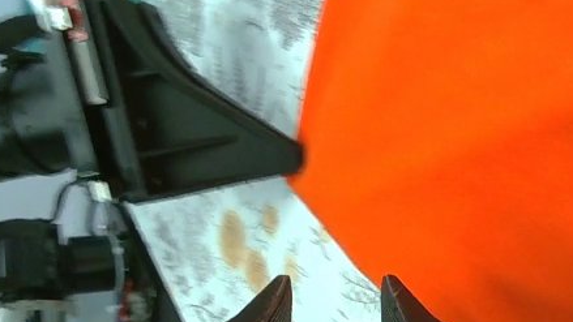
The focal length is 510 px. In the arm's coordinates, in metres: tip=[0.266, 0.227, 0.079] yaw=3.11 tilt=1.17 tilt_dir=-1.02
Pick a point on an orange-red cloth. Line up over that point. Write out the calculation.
Orange-red cloth: pixel (529, 134)
Where the gripper would land: (458, 273)
Offset right in the image ≈ 0.030 m
Offset up in the image ≈ 0.045 m
Image right, in the arm's axes = (cos(yaw), sin(yaw)) = (cos(3.11), sin(3.11)) = (-1.000, 0.032)
Image up, in the arm's axes = (-sin(yaw), cos(yaw)) = (-0.032, -1.000)
Move = offset right * image right + offset up * image up = 0.030 * (-1.000, 0.032) + 0.045 * (-0.032, -1.000) = (-0.031, -0.044) m
Target = tip + move = (0.266, 0.227) + (-0.031, -0.044) = (0.235, 0.183) m
Distance to move = sqrt((-0.031)^2 + (-0.044)^2) = 0.054 m
Lined up before the move (within 0.02 m)? 0.054 >= 0.02, so no
